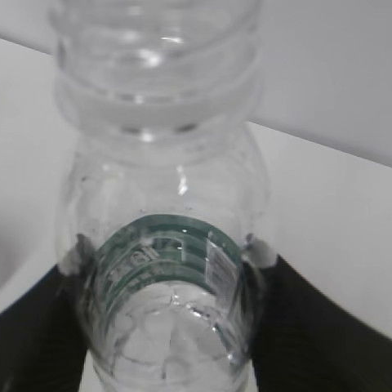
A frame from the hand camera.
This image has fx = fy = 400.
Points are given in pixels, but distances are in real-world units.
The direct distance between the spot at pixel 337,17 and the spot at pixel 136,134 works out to 21.9 centimetres.
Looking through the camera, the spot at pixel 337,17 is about 35.1 centimetres away.
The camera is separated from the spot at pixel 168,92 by 42.2 centimetres.
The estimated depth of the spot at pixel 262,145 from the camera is 44.3 centimetres.
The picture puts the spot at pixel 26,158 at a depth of 43.0 centimetres.
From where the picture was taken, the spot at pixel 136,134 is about 42.7 centimetres away.
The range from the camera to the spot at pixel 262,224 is 38.2 centimetres.
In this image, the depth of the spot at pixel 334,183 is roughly 41.2 centimetres.
